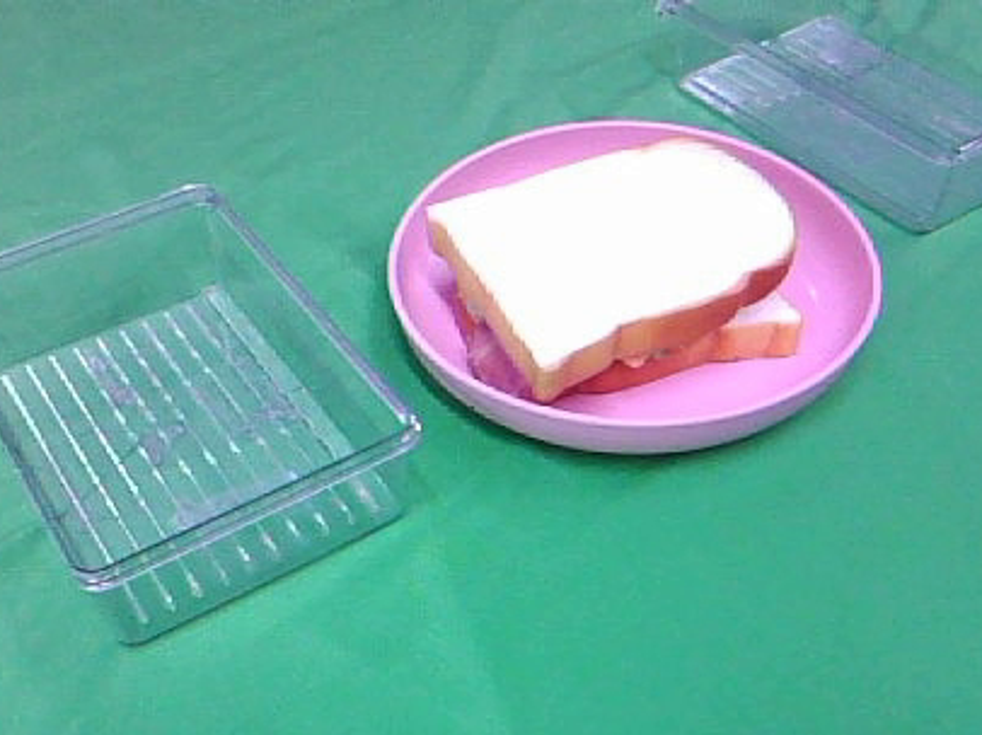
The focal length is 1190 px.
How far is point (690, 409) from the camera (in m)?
0.495
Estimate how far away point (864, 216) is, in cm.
58.6
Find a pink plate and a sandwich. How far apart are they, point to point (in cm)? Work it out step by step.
Pink plate: at (828, 301), depth ≈ 52.5 cm
Sandwich: at (620, 264), depth ≈ 49.1 cm
Offset in the image plane ≈ 9.7 cm
Depth offset = 52.5 - 49.1 = 3.4 cm
Distance = √(offset in the image plane² + depth offset²) = √(9.7² + 3.4²) = 10.3 cm
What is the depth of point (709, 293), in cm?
47.6
